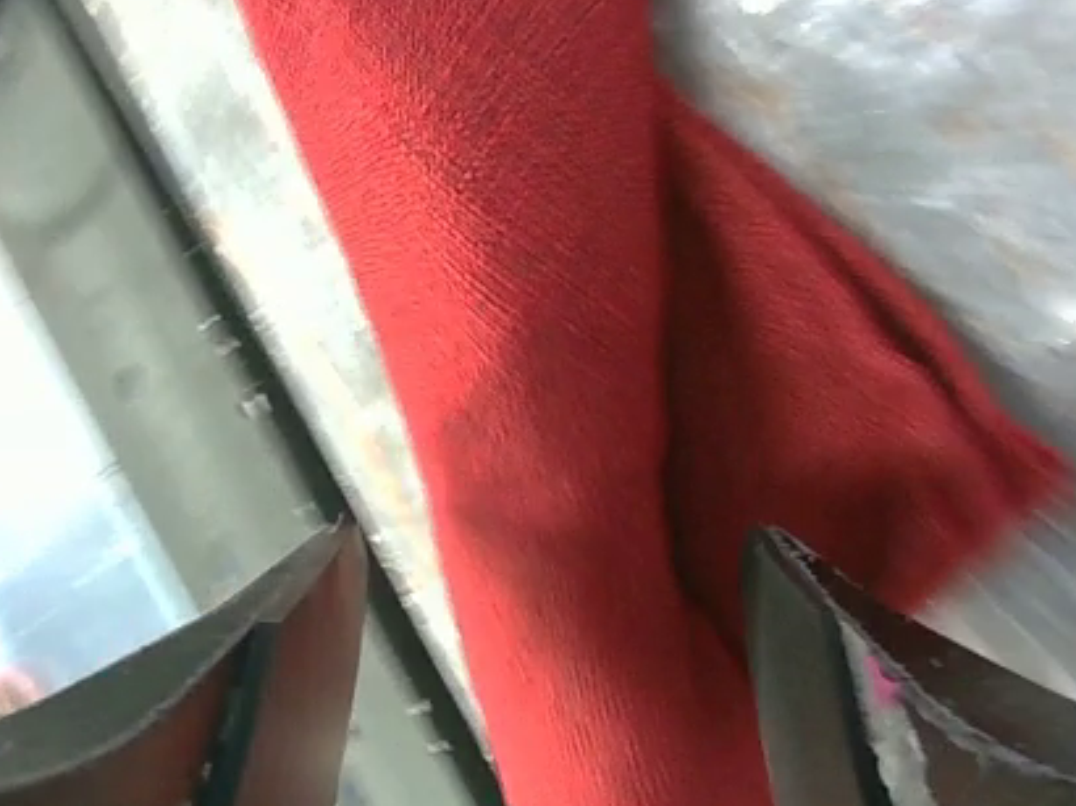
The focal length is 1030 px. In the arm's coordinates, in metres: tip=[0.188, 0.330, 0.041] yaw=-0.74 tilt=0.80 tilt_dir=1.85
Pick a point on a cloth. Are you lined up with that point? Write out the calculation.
Cloth: at (649, 358)
Where the gripper would land, going straight down: (551, 550)
Gap right in the image ≈ 0.003 m
Gap up in the image ≈ 0.026 m
Image right, in the arm's axes = (cos(yaw), sin(yaw)) = (cos(-0.74), sin(-0.74)) = (0.738, -0.674)
Image up, in the arm's axes = (-sin(yaw), cos(yaw)) = (0.674, 0.738)
Move = gap right × image right + gap up × image up = 0.003 × (0.738, -0.674) + 0.026 × (0.674, 0.738) = (0.020, 0.017) m
New position = tip + move = (0.188, 0.330) + (0.020, 0.017) = (0.208, 0.347) m
Distance to move = √(0.020² + 0.017²) = 0.026 m
Lined up (within 0.02 m)? 0.026 ≥ 0.02, so no
